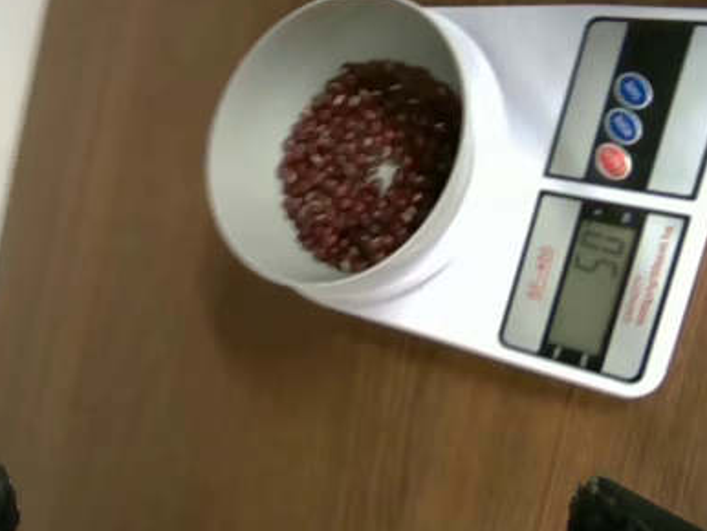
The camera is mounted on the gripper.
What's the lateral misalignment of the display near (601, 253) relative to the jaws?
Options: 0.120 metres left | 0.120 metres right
0.120 metres right

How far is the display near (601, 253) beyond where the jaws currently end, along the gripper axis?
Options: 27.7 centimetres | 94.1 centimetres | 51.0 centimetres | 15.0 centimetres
15.0 centimetres

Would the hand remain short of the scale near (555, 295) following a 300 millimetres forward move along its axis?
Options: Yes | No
No

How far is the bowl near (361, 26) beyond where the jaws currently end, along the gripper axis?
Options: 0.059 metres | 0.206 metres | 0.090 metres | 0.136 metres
0.206 metres

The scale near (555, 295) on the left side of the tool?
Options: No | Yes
No

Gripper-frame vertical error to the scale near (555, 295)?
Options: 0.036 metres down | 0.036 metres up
0.036 metres down

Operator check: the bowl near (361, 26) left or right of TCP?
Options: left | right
right

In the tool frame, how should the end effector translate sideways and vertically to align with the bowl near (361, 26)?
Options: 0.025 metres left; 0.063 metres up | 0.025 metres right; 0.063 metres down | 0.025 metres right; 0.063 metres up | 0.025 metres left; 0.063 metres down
0.025 metres right; 0.063 metres up

